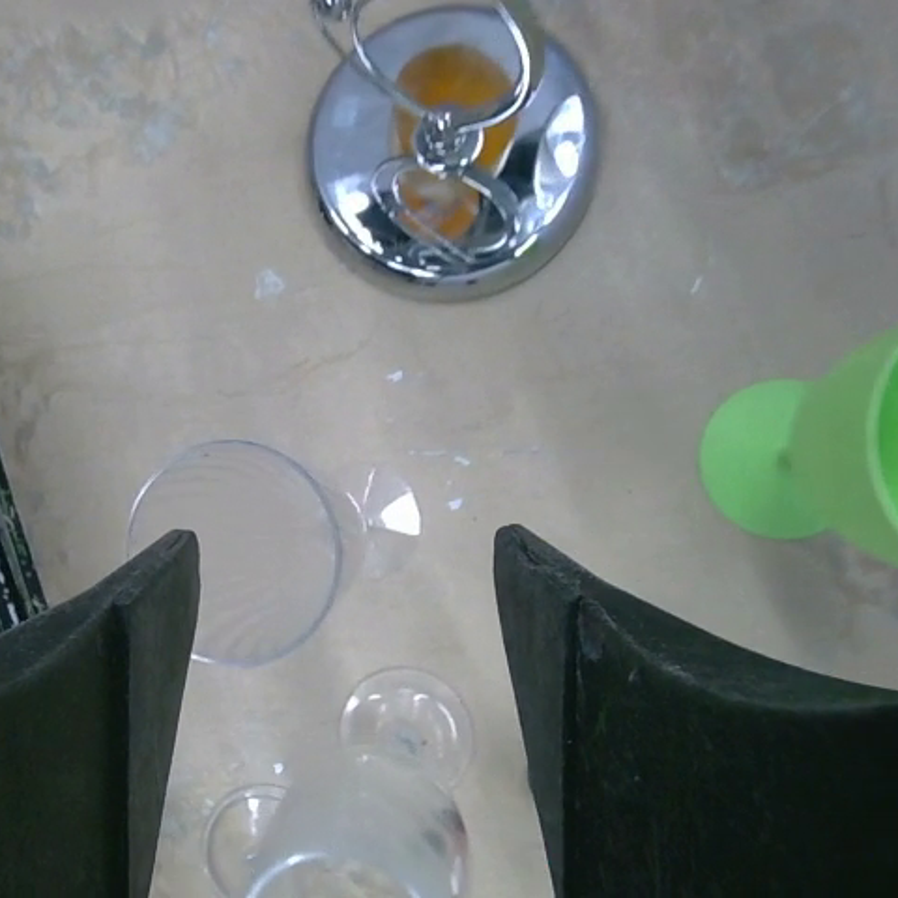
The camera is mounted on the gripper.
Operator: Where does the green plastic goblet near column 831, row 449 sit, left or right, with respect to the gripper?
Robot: right
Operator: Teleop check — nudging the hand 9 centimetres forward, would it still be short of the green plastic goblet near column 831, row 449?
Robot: no
